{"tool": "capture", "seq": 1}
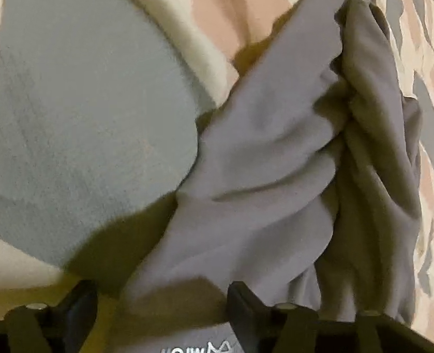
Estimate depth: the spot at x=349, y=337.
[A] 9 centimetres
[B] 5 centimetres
A
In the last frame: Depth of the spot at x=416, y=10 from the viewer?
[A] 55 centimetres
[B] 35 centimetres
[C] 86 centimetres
A
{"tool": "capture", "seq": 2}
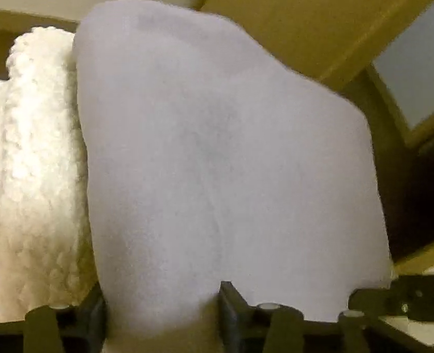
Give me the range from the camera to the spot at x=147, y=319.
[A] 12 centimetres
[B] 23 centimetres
A
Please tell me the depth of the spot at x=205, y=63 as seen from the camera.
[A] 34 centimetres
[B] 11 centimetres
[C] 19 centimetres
C
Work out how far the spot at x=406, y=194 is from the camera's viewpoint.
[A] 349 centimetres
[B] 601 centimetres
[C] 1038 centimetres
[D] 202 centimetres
D
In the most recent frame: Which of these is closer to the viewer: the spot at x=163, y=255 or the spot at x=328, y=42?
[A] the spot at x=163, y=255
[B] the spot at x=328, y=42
A
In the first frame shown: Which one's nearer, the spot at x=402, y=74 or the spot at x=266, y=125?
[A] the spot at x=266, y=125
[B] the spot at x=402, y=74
A
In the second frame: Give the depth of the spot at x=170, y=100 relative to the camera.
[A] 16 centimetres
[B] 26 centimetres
A
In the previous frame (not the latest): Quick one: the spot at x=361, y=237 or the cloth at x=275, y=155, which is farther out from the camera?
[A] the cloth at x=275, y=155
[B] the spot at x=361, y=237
B
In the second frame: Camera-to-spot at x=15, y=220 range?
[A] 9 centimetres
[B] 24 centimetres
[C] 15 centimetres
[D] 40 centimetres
C
